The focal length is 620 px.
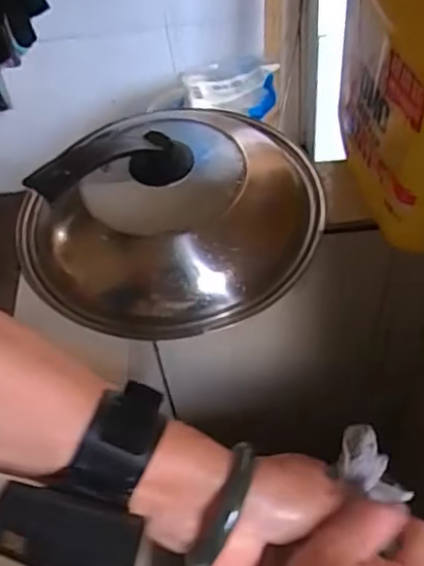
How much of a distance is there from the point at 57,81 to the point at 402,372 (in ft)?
3.487

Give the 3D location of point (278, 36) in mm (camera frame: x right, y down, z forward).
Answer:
(143, -526, 1308)

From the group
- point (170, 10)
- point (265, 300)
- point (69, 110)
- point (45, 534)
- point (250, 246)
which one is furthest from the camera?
point (69, 110)

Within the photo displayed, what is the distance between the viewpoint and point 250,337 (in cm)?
76.9

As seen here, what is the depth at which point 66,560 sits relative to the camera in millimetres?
281

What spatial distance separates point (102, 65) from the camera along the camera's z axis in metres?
1.395

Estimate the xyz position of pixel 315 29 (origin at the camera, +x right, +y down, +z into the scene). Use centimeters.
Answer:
(22.9, -55.6, 134.1)

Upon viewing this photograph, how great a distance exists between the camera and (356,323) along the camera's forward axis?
0.723m

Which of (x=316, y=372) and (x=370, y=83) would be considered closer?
(x=370, y=83)

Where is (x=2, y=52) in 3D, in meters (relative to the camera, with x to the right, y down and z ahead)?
(-0.410, -0.455, 1.251)

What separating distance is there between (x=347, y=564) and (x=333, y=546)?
0.036 feet

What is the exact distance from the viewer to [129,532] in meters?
0.287

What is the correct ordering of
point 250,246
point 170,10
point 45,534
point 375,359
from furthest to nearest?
point 170,10, point 375,359, point 250,246, point 45,534

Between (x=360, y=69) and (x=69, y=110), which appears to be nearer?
(x=360, y=69)

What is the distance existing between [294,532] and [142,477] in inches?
3.33

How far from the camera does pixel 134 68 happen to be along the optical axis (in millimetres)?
1398

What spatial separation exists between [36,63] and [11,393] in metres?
1.240

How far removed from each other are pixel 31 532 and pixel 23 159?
4.619 ft

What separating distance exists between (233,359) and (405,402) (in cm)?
21.3

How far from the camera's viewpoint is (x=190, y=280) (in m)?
0.548

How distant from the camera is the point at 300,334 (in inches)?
29.60

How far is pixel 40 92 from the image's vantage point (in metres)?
1.441

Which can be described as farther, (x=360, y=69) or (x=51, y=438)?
(x=360, y=69)
